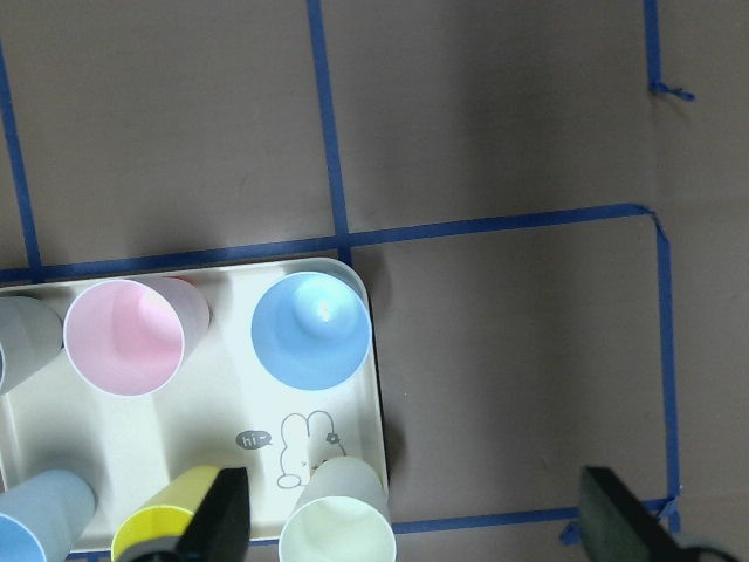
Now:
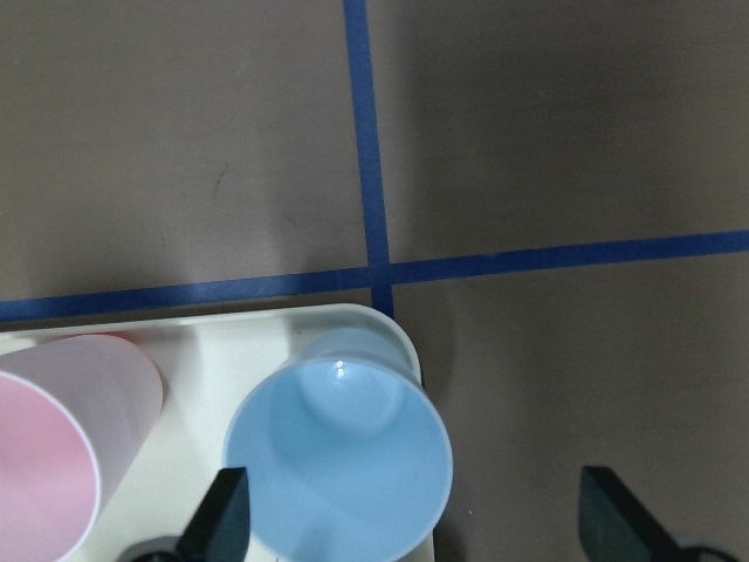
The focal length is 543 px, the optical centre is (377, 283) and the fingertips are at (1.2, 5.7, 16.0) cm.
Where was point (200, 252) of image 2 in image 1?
[232, 227]
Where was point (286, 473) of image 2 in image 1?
[285, 352]
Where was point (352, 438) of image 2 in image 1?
[326, 343]
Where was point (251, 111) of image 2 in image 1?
[261, 141]
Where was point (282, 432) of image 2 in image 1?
[282, 331]
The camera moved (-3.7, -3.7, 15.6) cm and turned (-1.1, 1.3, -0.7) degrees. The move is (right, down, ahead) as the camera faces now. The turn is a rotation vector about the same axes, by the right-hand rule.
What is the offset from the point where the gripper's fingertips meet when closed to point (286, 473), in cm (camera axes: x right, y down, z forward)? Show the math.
Match in image 1: (285, 352)
Lens distortion: small
With the camera's turn undone = (285, 352) rotated by (1.1, -1.3, 0.7) degrees = (272, 340)
Shift in y = 340 - 473 = -133 px
Pixels from centre = 340 - 283 = 57 px
Depth = (focal length * move down - pixels from centre * move ahead) / shift = (543 * (-3.7) - 57 * 15.6) / (-133) = (-2009.1 - 889.2) / (-133) = -2898.3 / (-133) = 21.8 cm
Right of the camera = (x - centre x) * depth / focal length = (286 - 377) * 21.8 / 543 = -3.7 cm
Down from the camera = (y - centre y) * depth / focal length = (473 - 283) * 21.8 / 543 = 7.6 cm
From the fingertips = (right, down, depth) - fingertips = (-3.7, 7.6, 21.8) - (1.2, 5.7, 16.0) = (-4.9, 1.9, 5.8) cm
Is that point where the fingertips would close? no
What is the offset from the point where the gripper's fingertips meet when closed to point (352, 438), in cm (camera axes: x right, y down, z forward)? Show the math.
Match in image 1: (326, 343)
Lens distortion: small
With the camera's turn undone = (326, 343) rotated by (1.1, -1.3, 0.7) degrees = (313, 332)
Shift in y = 332 - 438 = -106 px
Pixels from centre = 332 - 283 = 49 px
Depth = (focal length * move down - pixels from centre * move ahead) / shift = (543 * (-3.7) - 49 * 15.6) / (-106) = (-2009.1 - 764.4) / (-106) = -2773.5 / (-106) = 26.2 cm
Right of the camera = (x - centre x) * depth / focal length = (352 - 377) * 26.2 / 543 = -1.2 cm
Down from the camera = (y - centre y) * depth / focal length = (438 - 283) * 26.2 / 543 = 7.5 cm
From the fingertips = (right, down, depth) - fingertips = (-1.2, 7.5, 26.2) - (1.2, 5.7, 16.0) = (-2.4, 1.8, 10.2) cm
Is that point where the fingertips would close? no
